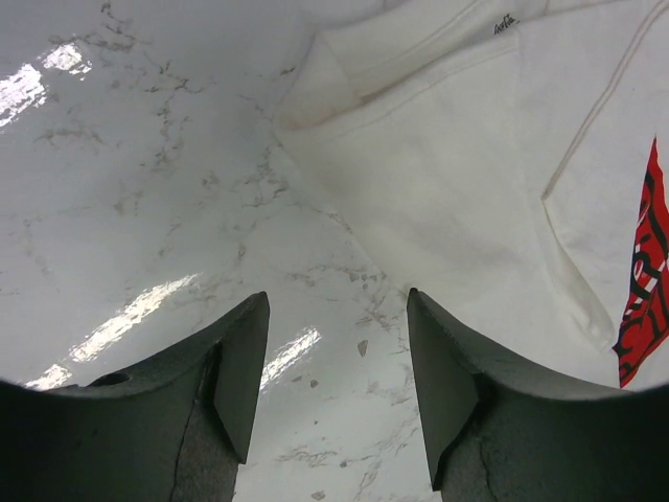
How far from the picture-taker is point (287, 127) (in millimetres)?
174

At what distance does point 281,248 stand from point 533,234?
177 millimetres

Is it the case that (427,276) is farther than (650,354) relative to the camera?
No

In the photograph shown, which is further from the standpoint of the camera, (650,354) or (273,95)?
(650,354)

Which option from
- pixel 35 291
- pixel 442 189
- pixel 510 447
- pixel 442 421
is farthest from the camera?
pixel 442 189

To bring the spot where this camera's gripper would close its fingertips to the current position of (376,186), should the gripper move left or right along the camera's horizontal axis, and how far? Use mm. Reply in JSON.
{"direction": "right", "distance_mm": 20}

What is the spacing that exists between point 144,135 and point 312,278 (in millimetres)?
96

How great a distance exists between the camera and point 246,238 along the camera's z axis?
0.592 ft

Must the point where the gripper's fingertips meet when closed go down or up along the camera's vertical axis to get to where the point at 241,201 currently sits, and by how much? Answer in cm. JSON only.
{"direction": "up", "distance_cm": 4.1}

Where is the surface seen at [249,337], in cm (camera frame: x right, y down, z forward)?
(-2.6, 2.4, 11.8)

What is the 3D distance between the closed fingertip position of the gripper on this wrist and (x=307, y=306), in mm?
60

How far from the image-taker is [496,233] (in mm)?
255

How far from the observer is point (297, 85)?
170 millimetres

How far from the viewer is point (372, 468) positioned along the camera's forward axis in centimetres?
27.0

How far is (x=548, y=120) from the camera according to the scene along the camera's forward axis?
245mm

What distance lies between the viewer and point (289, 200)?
184mm

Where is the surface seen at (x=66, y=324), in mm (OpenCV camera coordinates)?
(-107, 28, 157)

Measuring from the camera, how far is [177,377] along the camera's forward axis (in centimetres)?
7.6

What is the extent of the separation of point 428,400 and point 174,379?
7.1 cm

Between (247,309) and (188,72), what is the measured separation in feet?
0.301

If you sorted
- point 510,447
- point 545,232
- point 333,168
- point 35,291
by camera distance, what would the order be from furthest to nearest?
point 545,232
point 333,168
point 35,291
point 510,447

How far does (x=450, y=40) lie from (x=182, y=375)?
0.194 metres

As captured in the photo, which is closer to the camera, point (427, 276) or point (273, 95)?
point (273, 95)

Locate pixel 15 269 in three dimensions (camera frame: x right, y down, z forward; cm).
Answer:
(-11.6, 0.6, 14.4)

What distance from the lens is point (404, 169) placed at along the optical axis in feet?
0.681

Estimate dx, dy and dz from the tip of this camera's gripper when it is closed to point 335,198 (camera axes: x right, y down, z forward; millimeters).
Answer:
(-1, -45, 45)

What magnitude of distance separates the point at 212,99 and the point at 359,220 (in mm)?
87
